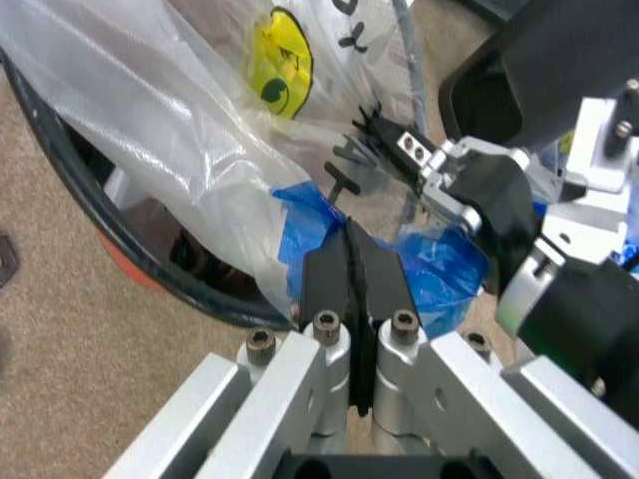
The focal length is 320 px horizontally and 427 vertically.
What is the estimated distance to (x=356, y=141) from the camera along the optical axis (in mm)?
240

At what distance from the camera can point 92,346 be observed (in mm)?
405

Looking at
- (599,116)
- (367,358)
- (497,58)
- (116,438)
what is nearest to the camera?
(367,358)

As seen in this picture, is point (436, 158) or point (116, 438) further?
point (116, 438)

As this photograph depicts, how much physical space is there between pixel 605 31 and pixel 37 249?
886 mm

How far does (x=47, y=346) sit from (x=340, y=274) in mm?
443

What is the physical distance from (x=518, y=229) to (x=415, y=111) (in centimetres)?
11.3

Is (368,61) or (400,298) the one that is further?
(368,61)

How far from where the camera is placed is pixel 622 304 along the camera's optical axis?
0.138m

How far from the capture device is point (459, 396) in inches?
2.60

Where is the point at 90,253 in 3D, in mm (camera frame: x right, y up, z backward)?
(-308, -14, -430)

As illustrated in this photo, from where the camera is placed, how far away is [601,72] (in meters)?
0.564

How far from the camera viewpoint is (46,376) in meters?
0.379

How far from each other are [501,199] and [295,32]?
0.152m

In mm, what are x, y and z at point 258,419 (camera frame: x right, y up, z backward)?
(-11, -25, -60)

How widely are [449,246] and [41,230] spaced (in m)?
0.489

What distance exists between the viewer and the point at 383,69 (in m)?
0.245

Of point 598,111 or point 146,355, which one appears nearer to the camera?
point 598,111

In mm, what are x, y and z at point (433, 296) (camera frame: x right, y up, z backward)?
(53, -20, -151)

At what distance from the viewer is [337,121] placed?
0.810ft

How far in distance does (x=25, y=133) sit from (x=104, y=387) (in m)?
0.274

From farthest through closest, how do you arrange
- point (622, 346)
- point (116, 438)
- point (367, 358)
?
point (116, 438) → point (622, 346) → point (367, 358)

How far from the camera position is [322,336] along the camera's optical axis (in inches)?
3.43
